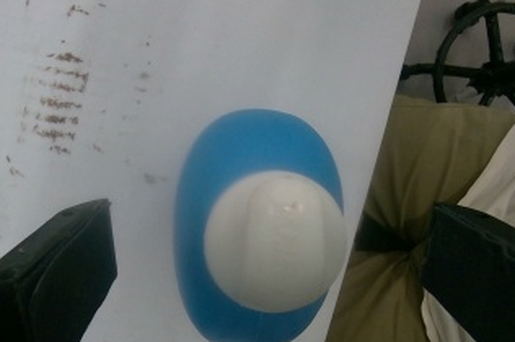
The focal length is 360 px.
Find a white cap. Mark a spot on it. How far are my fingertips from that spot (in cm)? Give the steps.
Where the fingertips would meet: pixel (262, 214), depth ≈ 11.4 cm
White cap: pixel (276, 228), depth ≈ 7.0 cm
Ahead = object depth - fingertip depth = 7.0 - 11.4 = -4.4 cm
Right of the fingertips ≈ -0.1 cm
Down from the fingertips ≈ 0.0 cm
Straight-line distance = √(ahead² + right² + down²) = √((-4.4)² + (-0.1)² + 0.0²) = 4.4 cm
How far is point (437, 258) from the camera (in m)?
0.090
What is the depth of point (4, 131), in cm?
25.4
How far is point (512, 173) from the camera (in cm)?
37.4
